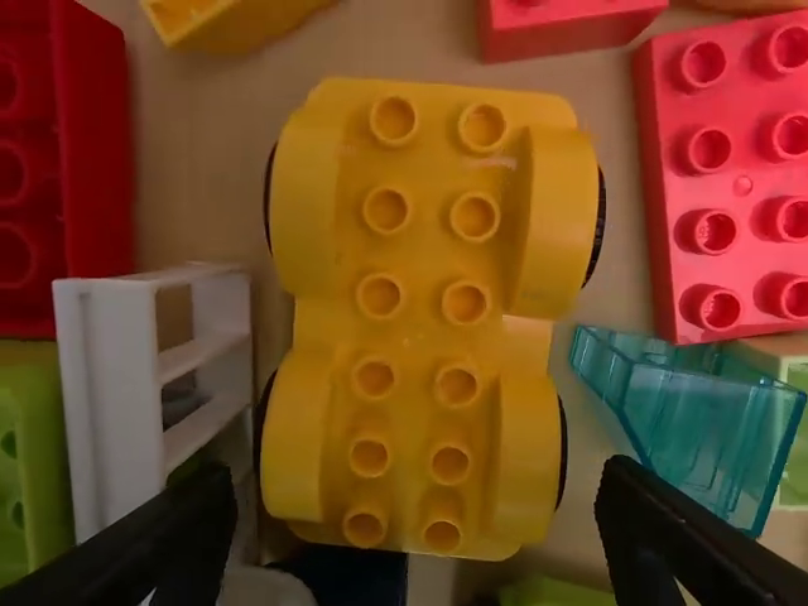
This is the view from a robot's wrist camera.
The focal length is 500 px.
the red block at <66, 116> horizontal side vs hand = left
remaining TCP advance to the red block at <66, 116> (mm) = 32
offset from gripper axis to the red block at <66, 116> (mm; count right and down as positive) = (-68, -64)
